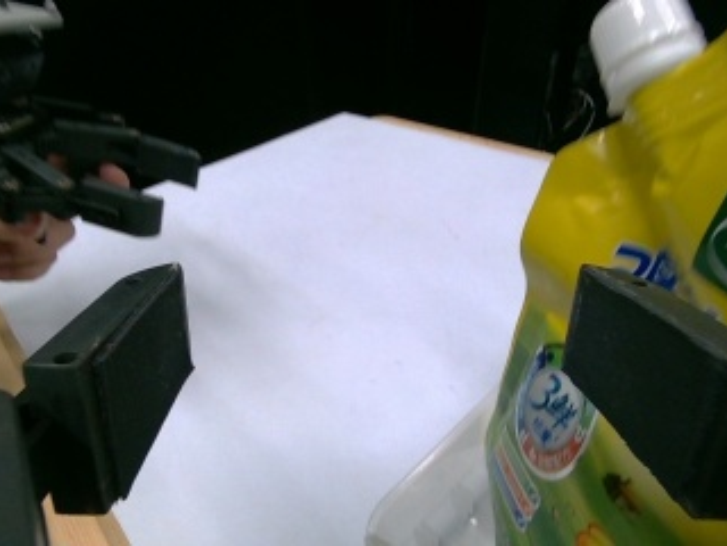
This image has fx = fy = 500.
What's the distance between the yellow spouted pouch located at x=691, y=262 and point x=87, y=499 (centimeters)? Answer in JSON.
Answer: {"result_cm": 13.4}
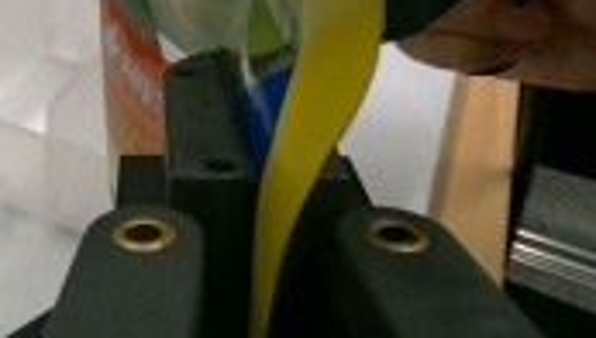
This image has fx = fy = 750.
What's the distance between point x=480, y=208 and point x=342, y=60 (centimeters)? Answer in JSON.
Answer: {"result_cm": 33.1}
